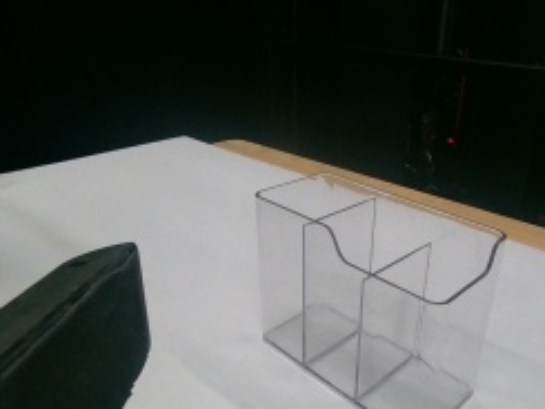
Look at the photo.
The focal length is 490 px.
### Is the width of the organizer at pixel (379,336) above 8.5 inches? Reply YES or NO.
NO

